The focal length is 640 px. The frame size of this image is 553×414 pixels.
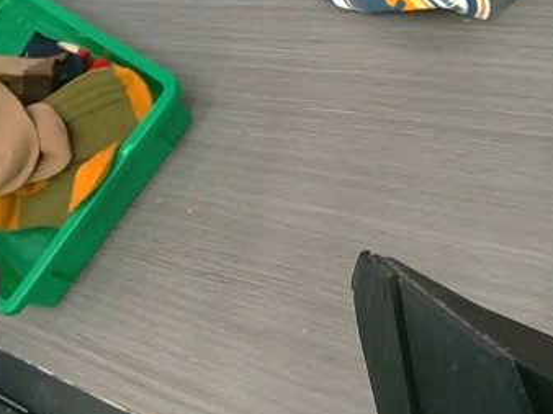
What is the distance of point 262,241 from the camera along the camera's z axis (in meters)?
0.515

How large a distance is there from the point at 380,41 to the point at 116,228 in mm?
277

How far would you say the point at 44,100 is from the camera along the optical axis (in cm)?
56.9

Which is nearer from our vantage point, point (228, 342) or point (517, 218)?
point (517, 218)

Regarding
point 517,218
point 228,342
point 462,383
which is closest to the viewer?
point 462,383

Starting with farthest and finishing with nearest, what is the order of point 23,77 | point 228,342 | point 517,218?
point 23,77
point 228,342
point 517,218

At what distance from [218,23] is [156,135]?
140mm

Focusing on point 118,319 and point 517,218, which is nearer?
point 517,218

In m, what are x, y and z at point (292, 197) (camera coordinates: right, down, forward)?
(0.011, -0.008, 0.517)

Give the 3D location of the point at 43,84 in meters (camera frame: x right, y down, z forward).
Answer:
(-0.228, -0.120, 0.600)

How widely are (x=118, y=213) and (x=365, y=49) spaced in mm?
251

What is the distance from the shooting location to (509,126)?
0.476 meters

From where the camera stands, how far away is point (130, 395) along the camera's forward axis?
51.2cm

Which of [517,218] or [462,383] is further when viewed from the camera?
[517,218]

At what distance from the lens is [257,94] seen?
0.561 m

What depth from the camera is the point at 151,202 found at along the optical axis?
563 mm

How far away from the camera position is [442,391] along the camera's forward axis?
0.110 meters

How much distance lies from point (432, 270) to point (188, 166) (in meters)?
0.224

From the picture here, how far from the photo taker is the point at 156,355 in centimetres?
51.6

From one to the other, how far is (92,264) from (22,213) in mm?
83

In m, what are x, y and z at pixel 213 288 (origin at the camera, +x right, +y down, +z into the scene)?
(-0.052, 0.066, 0.517)

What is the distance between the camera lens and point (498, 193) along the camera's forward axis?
0.464m

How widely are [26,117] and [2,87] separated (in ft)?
0.145
